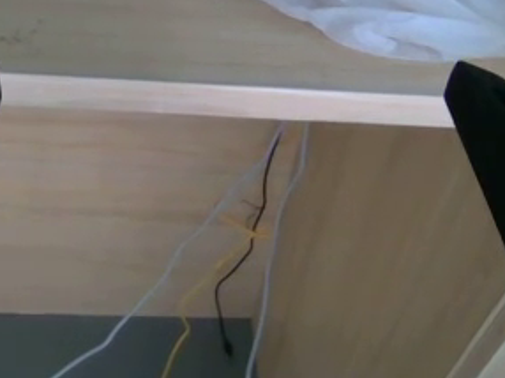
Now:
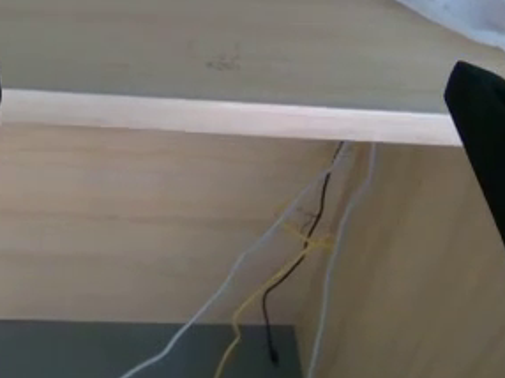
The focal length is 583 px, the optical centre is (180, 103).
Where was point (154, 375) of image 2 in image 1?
[97, 368]
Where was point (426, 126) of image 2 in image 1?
[204, 95]
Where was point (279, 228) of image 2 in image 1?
[223, 219]
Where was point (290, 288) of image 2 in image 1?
[239, 280]
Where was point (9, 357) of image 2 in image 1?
out of view
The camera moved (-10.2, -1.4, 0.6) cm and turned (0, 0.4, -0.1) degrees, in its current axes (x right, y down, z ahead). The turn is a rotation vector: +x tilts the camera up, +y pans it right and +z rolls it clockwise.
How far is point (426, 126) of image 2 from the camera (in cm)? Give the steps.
Match in image 1: (204, 95)
Lens distortion: small
Without the rotation = (204, 95) rotated by (0, -0.4, 0.1) degrees = (200, 95)
Parallax in x = 200 − 426 = -226 px
Pixels from centre = 200 − 180 = 20 px
Depth = (focal length × move right − pixels from centre × move ahead) / parallax = (583 × (-10.2) − 20 × 0.6) / (-226) = (-5946.6 − 12) / (-226) = -5958.6 / (-226) = 26.4 cm
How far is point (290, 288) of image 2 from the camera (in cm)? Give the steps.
Match in image 1: (239, 280)
Lens distortion: small
Without the rotation = (239, 280) rotated by (0, -0.4, 0.1) degrees = (235, 280)
Parallax in x = 235 − 290 = -55 px
Pixels from centre = 235 − 180 = 55 px
Depth = (focal length × move right − pixels from centre × move ahead) / parallax = (583 × (-10.2) − 55 × 0.6) / (-55) = (-5946.6 − 33) / (-55) = -5979.6 / (-55) = 108.7 cm
